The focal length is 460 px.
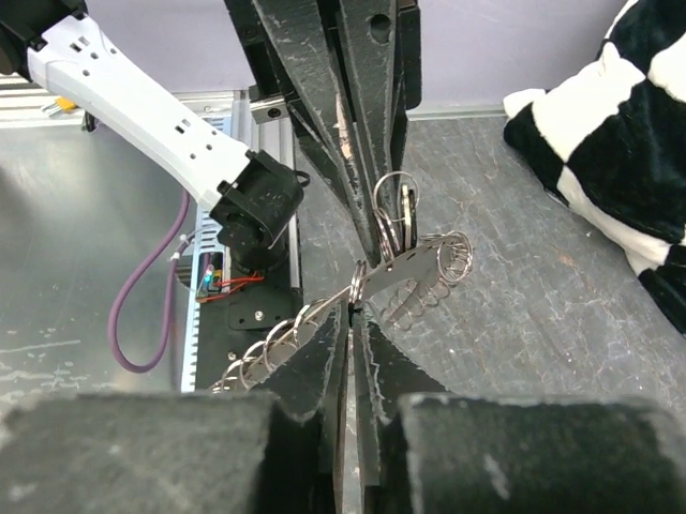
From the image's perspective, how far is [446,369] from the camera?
499 mm

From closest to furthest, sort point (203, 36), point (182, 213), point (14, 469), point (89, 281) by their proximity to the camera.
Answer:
point (14, 469), point (182, 213), point (89, 281), point (203, 36)

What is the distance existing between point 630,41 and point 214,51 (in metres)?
0.547

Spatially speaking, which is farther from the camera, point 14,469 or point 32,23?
point 32,23

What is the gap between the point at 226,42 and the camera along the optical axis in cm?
66.8

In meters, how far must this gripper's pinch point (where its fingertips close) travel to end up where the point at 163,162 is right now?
0.346

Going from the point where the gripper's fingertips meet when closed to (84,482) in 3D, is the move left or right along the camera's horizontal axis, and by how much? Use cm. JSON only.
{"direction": "left", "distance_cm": 2.0}

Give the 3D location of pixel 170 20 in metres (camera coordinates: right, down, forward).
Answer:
(-0.234, -0.322, 0.635)

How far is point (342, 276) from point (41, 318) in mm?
342

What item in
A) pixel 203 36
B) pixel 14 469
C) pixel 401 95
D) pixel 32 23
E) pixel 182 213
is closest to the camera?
pixel 14 469

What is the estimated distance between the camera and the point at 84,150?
660 mm

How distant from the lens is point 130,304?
21.01 inches

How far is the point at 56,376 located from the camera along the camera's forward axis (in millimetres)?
489

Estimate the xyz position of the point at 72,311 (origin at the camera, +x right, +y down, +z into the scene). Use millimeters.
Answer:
(-305, 61, 528)

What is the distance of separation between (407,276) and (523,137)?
53.8 cm

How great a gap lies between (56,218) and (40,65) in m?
0.259

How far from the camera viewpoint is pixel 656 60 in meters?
0.491

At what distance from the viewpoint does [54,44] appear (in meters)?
0.390

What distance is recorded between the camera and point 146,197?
0.616 m

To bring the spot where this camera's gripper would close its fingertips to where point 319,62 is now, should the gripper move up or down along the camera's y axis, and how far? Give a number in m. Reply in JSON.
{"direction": "up", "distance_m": 0.083}

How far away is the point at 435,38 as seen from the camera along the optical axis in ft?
2.231

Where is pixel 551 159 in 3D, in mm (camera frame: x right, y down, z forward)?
(267, -125, 583)

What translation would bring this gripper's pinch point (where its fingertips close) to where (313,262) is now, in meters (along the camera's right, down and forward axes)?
(-0.038, -0.010, 0.420)

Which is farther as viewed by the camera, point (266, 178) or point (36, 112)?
point (36, 112)

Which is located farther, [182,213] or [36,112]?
[36,112]

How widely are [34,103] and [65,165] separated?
5.93 inches

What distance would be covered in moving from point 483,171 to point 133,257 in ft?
1.562
